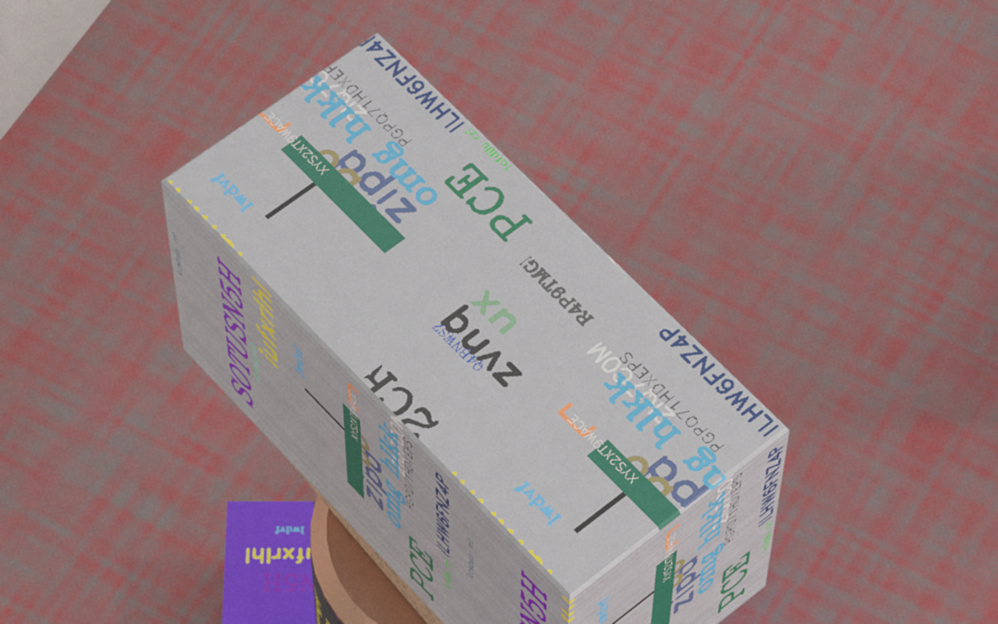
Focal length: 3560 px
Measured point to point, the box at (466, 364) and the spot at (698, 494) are 5.7 cm apart.
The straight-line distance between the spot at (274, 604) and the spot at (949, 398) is 22.8 cm.
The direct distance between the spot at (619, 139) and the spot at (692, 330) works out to 7.6 cm.
